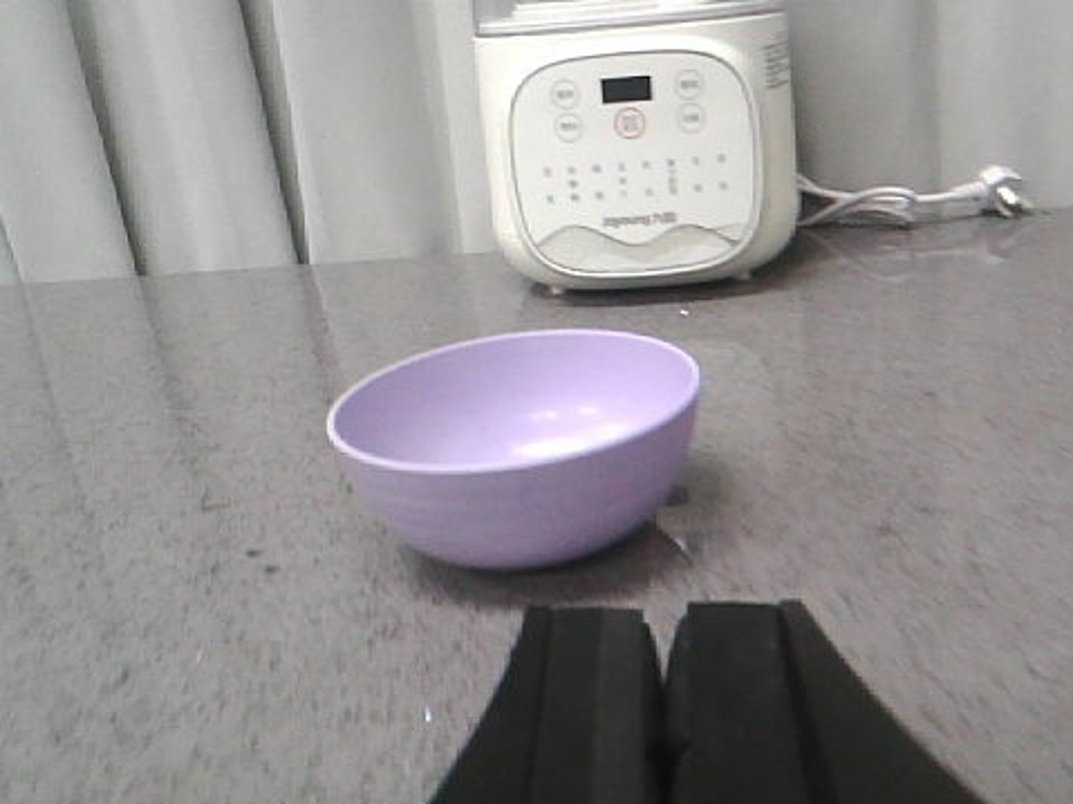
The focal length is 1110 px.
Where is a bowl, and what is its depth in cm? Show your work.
Position in the image: (556, 480)
Opposite edges: (345, 470), (690, 431)
Span in pixels = √((690 - 345)² + (470 - 431)²) = 347 px
Real span ≈ 11.6 cm
Distance from the camera = focal length · real span / span in pixels = 1110 · 11.6 / 347 = 37.1 cm
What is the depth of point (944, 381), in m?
0.536
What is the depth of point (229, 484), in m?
0.497
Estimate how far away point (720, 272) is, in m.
0.691
